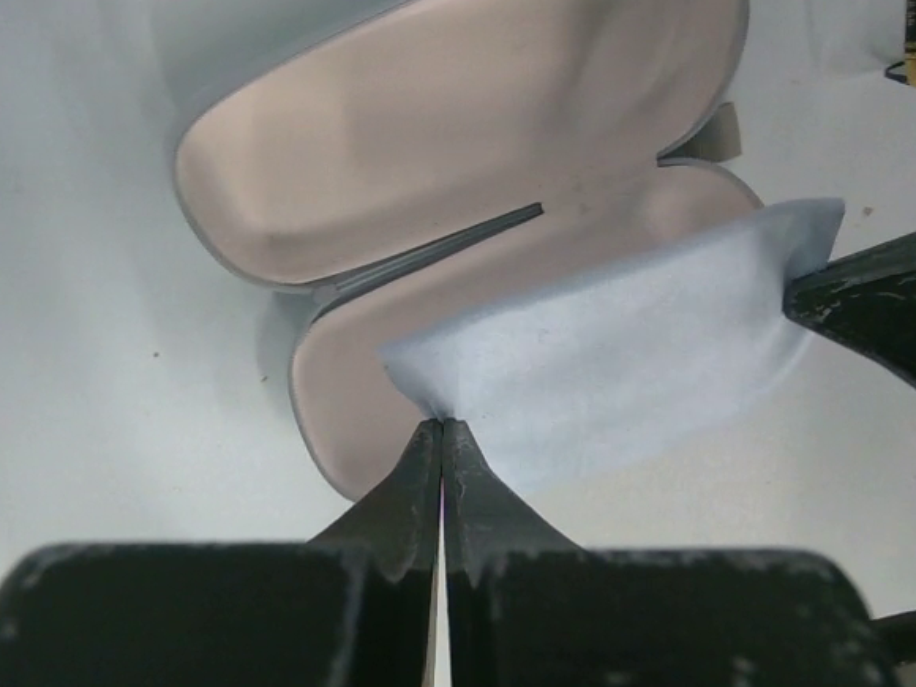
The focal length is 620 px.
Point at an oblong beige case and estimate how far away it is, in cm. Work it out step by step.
Location: (533, 86)
Edges: (305, 288), (736, 63)
Size in pixels = √((736 − 305)² + (288 − 63)²) = 486 px
Real size ≈ 17.4 cm
Depth = focal length × real size ÷ size in pixels = 620 × 17.4 ÷ 486 = 22.2 cm
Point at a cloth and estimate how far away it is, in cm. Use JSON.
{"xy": [575, 378], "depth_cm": 15.8}
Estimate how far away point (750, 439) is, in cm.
29.0
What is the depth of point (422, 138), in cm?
20.9
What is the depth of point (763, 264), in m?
0.168
